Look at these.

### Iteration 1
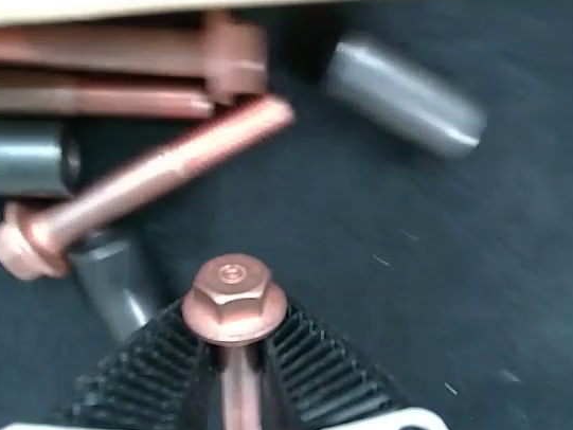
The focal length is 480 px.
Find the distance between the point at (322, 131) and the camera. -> ~12.7 cm
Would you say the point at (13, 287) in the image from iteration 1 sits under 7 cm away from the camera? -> No

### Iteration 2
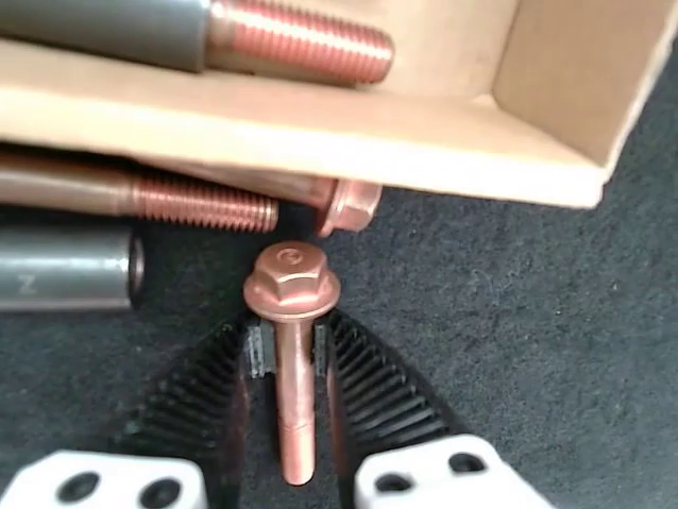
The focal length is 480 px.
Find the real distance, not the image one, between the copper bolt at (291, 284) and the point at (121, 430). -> ~4.5 cm
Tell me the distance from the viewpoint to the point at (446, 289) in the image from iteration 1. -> ~15.0 cm

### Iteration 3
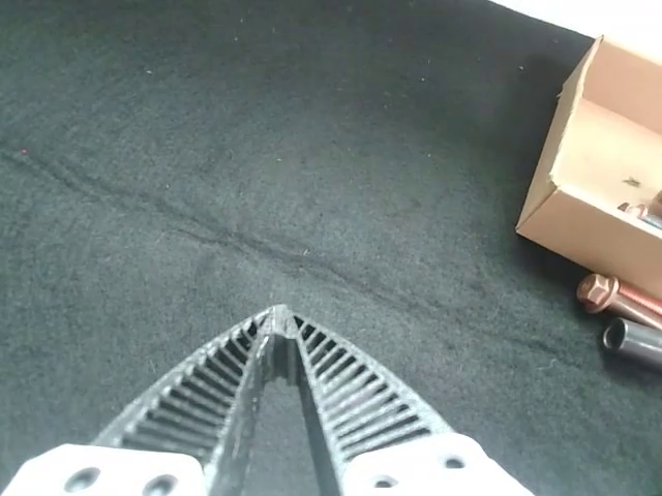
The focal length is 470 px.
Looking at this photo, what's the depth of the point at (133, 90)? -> ~23.1 cm
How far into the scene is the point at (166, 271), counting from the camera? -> ~18.3 cm

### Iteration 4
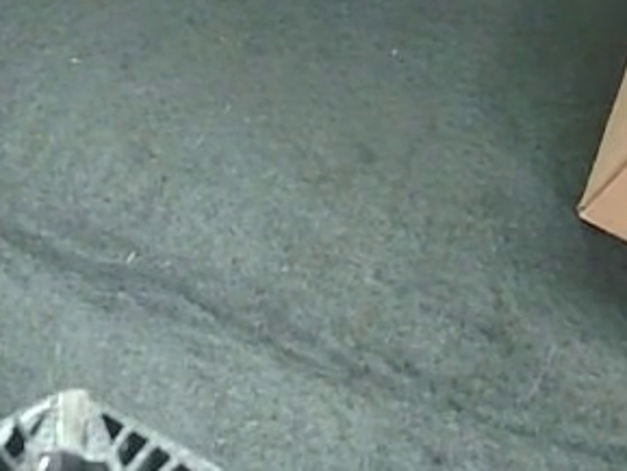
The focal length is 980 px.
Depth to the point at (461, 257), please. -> ~22.5 cm
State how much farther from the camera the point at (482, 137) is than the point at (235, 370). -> ~5.5 cm
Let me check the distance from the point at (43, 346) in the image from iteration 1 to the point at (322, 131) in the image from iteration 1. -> ~10.5 cm
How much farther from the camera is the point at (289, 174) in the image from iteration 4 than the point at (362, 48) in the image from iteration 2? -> 12.5 cm

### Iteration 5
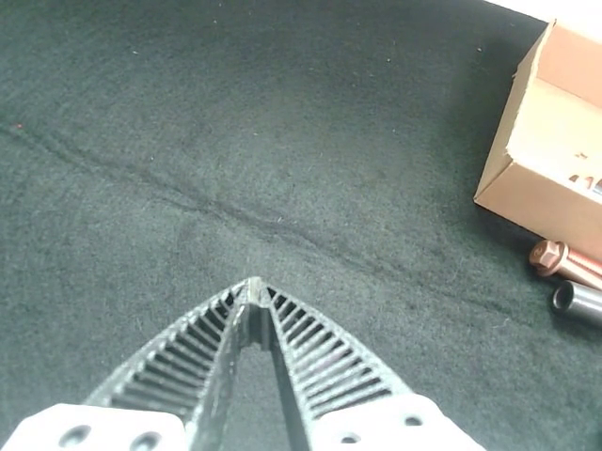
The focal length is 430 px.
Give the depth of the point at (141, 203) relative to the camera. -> ~18.6 cm
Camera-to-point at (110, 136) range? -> ~20.4 cm
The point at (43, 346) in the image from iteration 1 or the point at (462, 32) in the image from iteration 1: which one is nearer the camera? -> The point at (462, 32) in the image from iteration 1
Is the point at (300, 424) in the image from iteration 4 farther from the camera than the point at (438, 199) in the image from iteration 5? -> No

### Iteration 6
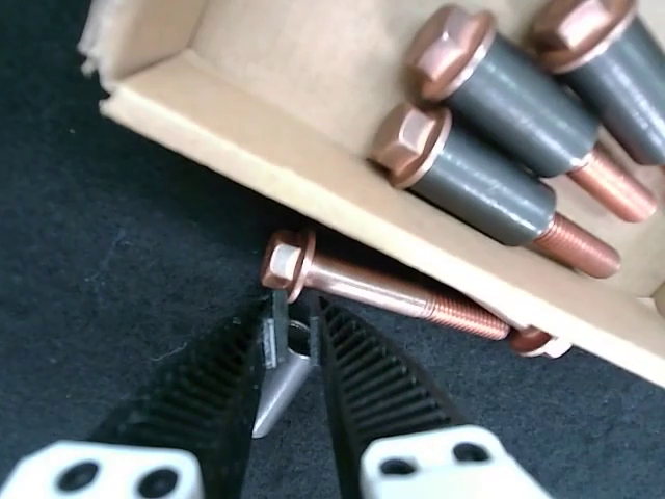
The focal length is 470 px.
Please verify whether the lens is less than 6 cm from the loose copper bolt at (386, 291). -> No
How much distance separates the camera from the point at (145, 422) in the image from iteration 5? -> ~7.2 cm
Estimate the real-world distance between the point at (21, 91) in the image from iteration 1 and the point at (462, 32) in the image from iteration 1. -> ~10.6 cm
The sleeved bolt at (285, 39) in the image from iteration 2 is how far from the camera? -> ~9.3 cm
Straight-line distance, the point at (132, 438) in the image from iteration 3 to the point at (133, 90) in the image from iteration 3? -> ~19.4 cm
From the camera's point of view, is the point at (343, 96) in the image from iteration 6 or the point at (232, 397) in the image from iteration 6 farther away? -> The point at (343, 96) in the image from iteration 6
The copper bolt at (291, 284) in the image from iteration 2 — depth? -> ~11.1 cm
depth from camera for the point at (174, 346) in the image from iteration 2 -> ~14.2 cm
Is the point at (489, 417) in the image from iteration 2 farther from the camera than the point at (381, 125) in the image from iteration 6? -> Yes
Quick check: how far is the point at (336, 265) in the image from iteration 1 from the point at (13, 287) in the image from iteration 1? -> ~9.3 cm
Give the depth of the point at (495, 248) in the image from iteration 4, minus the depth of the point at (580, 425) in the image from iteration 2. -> 5.1 cm
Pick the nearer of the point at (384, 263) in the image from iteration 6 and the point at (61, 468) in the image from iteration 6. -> The point at (61, 468) in the image from iteration 6
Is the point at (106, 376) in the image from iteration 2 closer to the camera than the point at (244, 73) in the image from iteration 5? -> Yes
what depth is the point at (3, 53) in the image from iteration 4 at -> ~21.6 cm
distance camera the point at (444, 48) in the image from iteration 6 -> ~11.2 cm
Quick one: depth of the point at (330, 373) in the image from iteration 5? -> ~8.8 cm
